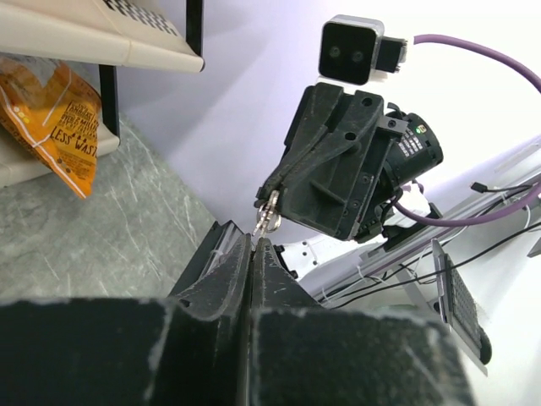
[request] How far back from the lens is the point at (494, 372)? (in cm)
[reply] 95.5cm
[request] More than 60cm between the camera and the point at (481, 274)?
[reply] Yes
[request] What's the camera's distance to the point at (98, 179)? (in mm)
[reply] 518mm
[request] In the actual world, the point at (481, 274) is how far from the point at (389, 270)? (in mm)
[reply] 273mm
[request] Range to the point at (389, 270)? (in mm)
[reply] 805mm
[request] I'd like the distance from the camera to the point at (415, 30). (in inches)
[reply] 25.4in
